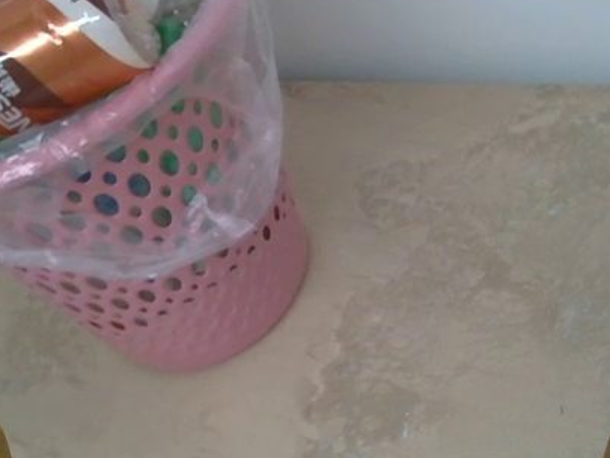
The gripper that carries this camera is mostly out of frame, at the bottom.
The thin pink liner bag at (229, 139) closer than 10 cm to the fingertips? No
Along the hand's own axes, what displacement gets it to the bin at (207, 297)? Left by 6.6 cm / down by 13.9 cm / forward by 26.6 cm
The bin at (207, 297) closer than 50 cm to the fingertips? Yes
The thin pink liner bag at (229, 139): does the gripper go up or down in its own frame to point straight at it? Down
